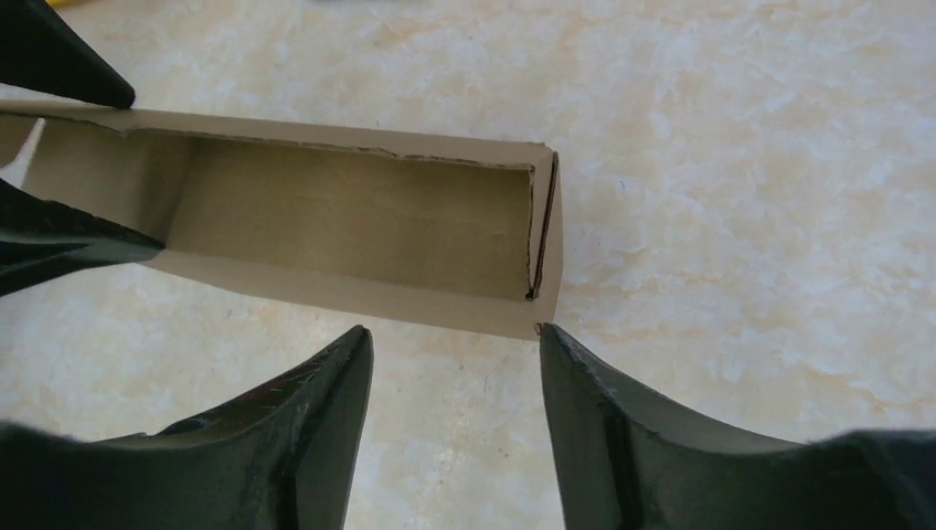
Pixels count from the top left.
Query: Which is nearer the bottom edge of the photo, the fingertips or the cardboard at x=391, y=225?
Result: The fingertips
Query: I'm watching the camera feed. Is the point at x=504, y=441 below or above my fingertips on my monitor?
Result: Below
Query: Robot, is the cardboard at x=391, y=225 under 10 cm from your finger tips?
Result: Yes
